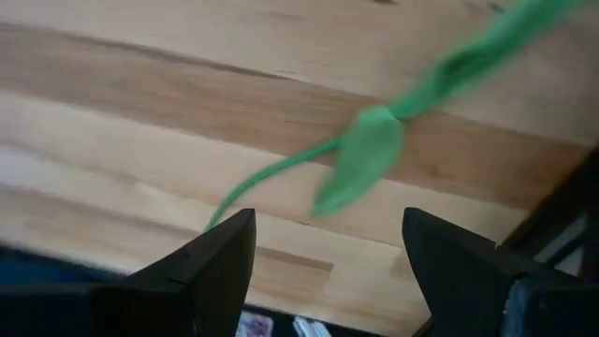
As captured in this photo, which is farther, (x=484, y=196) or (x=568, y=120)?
(x=484, y=196)

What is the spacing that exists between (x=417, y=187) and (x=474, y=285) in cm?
9.8

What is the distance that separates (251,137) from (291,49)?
53mm

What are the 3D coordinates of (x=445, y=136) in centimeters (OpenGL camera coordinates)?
(6.5, 1.5, -14.0)

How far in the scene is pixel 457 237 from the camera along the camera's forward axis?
8.0cm

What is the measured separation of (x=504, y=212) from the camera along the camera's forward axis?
0.532 ft

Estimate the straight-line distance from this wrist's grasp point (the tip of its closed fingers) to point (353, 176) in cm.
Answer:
6.0

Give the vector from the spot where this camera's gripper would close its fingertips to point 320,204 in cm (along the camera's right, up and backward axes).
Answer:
(-0.1, -0.3, -7.6)

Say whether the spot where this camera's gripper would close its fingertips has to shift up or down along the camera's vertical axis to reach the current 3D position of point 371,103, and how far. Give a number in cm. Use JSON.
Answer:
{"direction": "up", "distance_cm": 4.8}

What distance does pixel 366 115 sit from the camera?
5.56 inches

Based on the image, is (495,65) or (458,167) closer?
(495,65)

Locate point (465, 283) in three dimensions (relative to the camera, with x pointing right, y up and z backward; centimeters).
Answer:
(3.8, -2.7, -7.2)

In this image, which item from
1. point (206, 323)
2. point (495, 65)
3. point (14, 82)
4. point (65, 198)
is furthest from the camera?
point (65, 198)

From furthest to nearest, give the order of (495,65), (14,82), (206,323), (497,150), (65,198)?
(65,198) > (14,82) > (497,150) > (495,65) > (206,323)

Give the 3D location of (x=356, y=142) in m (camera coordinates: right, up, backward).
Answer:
(0.025, 0.013, -0.152)

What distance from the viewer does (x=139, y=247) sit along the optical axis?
0.261m

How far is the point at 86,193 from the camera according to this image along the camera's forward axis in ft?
0.743

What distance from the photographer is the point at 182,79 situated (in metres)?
0.148

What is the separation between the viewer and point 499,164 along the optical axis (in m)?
0.144

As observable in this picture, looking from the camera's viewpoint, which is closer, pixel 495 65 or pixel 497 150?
pixel 495 65

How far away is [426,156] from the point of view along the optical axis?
0.150m

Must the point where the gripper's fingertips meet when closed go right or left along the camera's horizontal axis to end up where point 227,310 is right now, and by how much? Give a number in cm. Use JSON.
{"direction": "left", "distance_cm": 3.1}

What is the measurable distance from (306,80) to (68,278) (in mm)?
295

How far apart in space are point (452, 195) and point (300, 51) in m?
0.108

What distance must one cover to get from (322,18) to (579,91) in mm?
104

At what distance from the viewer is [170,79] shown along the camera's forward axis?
0.490ft
